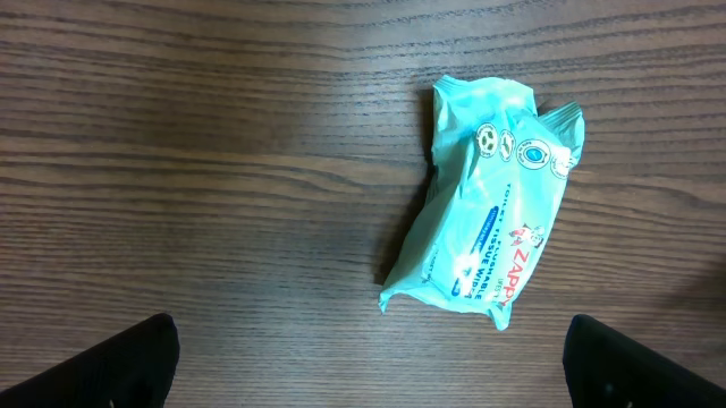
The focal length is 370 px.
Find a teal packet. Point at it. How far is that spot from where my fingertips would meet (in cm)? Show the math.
Where the fingertips would meet: pixel (360, 335), depth ≈ 9.5 cm
Teal packet: pixel (507, 152), depth ≈ 15.8 cm
Ahead = object depth − fingertip depth = 15.8 − 9.5 = 6.3 cm
Right of the fingertips ≈ 6.2 cm
Down from the fingertips ≈ -5.6 cm
Straight-line distance = √(ahead² + right² + down²) = √(6.3² + 6.2² + (-5.6)²) = 10.5 cm
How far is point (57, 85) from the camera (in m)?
0.165
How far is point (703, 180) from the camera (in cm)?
20.9
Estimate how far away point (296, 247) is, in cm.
19.9
